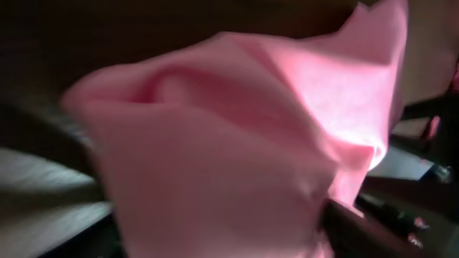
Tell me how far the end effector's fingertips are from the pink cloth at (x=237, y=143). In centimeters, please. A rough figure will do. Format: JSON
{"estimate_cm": 3}
